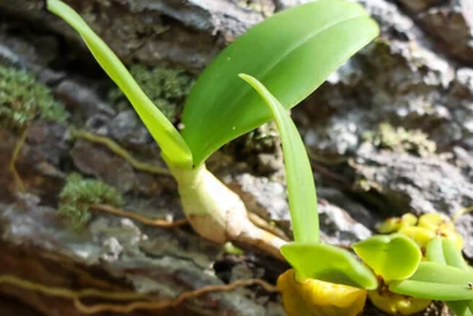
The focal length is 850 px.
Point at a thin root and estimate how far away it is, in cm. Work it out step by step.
Location: (171, 300)
Edge pixels: (80, 310), (272, 285)
Size in the image = sqrt((272 - 80)**2 + (310 - 285)**2) = 194 px
True size ~ 3.4 cm
Depth = focal length * true size / size in the image = 850 * 3.4 / 194 = 14.9 cm
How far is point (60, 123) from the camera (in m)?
0.15
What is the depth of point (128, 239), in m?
0.15
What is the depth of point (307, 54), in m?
0.13
